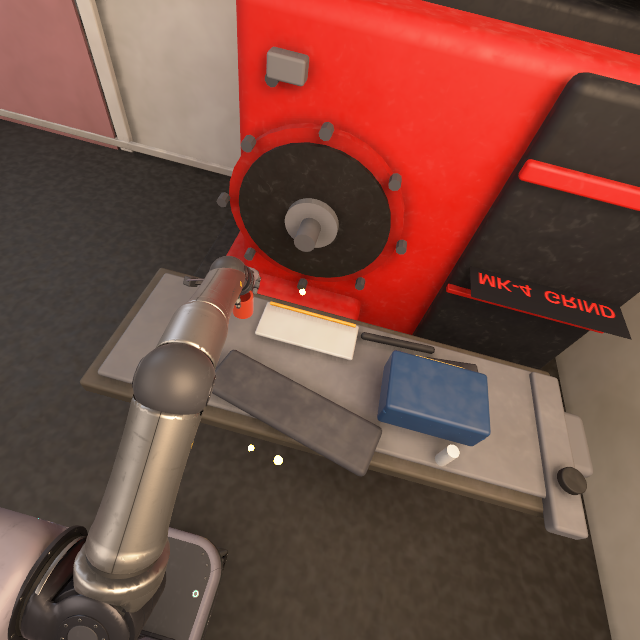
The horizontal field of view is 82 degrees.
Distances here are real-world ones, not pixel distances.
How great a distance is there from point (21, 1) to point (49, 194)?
111.1 centimetres

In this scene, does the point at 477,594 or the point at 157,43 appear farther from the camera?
the point at 157,43

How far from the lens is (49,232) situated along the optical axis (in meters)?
2.29

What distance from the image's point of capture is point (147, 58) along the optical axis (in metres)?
2.40

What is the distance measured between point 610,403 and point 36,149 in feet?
13.22

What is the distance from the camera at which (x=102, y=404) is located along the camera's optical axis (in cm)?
171.9

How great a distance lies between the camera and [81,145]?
286.1 centimetres

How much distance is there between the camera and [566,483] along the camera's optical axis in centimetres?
84.9

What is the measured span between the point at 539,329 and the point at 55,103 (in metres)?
3.47

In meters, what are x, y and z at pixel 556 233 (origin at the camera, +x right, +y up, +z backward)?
(0.676, 0.247, -1.051)

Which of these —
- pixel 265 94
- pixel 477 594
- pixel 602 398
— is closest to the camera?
pixel 265 94

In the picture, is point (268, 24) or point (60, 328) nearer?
point (268, 24)

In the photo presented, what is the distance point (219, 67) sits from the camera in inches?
92.13

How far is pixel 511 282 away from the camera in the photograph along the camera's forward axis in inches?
46.75

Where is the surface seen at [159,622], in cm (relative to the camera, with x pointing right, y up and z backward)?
(-48.9, -92.1, -111.9)

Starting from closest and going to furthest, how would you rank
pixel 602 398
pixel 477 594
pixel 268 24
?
pixel 268 24 → pixel 477 594 → pixel 602 398

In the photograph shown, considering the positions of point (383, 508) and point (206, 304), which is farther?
point (383, 508)

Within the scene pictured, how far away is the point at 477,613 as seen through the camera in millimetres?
1450

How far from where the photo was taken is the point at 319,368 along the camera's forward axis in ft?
3.26

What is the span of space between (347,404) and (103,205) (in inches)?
94.94

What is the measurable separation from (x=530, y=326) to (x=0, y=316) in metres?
2.50

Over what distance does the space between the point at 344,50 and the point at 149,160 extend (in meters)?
2.49

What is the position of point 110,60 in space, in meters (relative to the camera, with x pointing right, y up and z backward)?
(-1.378, 1.707, -2.417)
